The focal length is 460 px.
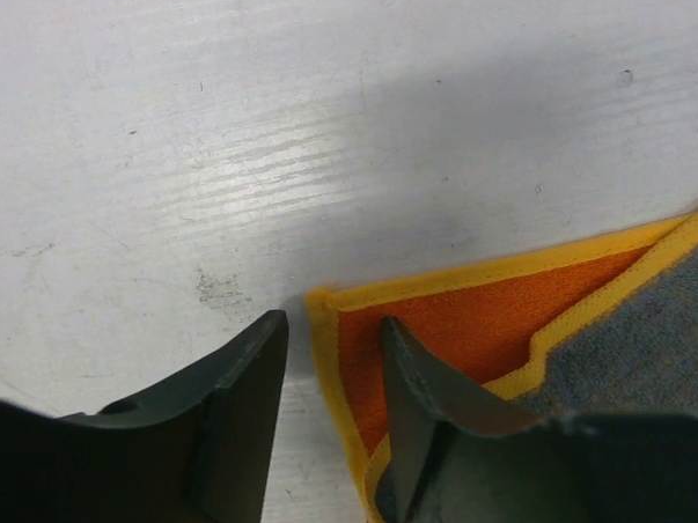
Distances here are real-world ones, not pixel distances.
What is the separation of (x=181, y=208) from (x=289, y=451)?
0.310 feet

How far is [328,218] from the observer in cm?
14.5

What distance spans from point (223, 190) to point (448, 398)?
0.099 metres

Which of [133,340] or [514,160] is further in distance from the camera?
[133,340]

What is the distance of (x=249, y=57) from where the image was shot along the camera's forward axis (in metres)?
0.137

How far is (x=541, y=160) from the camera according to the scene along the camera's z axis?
13.7cm

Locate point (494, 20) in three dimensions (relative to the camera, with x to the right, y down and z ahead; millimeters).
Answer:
(41, -69, 130)

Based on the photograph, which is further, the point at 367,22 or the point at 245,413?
the point at 367,22

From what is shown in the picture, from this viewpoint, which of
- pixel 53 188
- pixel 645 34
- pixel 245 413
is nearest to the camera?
pixel 245 413

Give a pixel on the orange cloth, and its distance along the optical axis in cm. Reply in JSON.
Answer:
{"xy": [465, 325], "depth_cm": 14.7}

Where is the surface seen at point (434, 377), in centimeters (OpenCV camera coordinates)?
(1.7, 2.3, 9.0)

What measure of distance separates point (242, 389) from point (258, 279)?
0.209 ft

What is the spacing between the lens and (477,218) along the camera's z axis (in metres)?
0.142

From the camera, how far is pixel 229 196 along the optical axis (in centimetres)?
14.6

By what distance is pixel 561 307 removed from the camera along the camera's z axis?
14.3 centimetres

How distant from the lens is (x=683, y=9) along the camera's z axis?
0.414 feet

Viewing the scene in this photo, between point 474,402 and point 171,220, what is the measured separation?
11.3cm

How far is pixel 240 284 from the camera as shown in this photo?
15.2 cm
